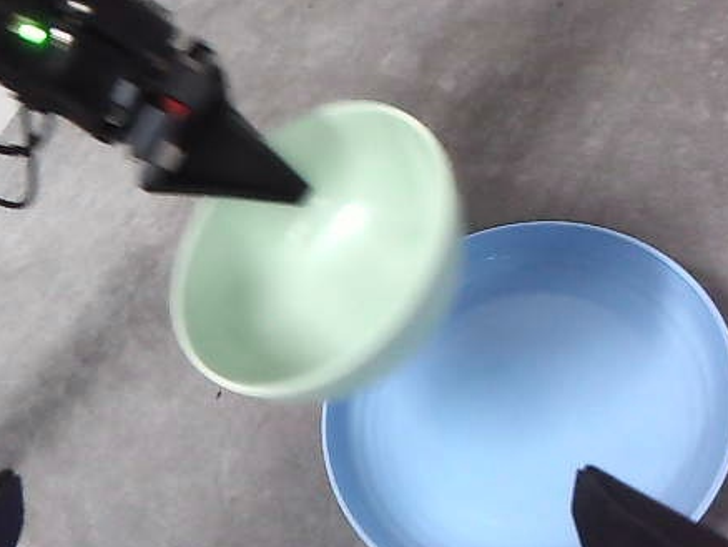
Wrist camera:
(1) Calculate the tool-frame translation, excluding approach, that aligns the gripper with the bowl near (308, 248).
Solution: right by 0.5 cm, down by 3.9 cm
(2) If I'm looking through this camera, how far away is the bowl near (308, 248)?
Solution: 39.5 cm
